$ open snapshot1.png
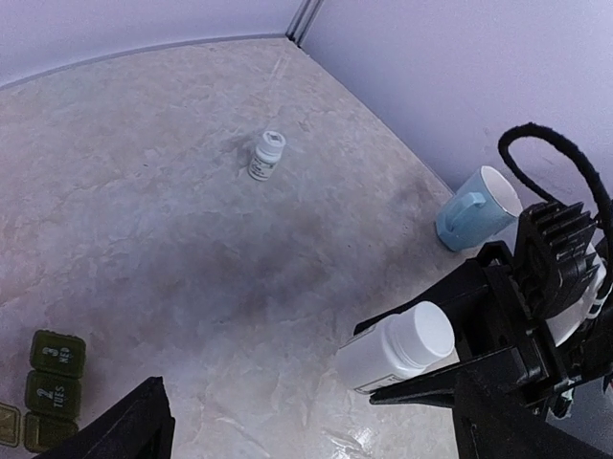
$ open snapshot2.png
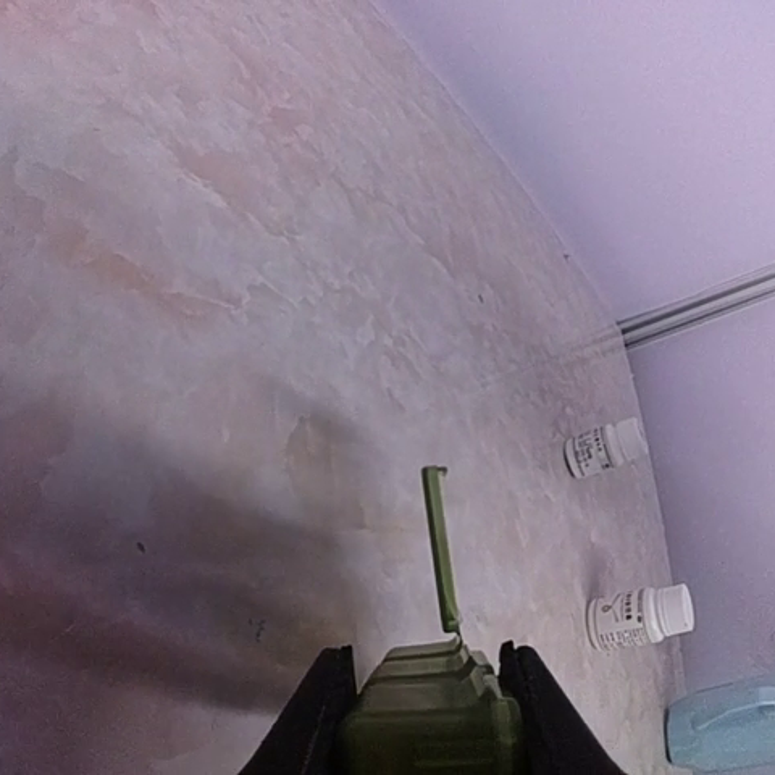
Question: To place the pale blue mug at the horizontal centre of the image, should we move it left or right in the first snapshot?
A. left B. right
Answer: A

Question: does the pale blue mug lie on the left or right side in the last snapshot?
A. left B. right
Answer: B

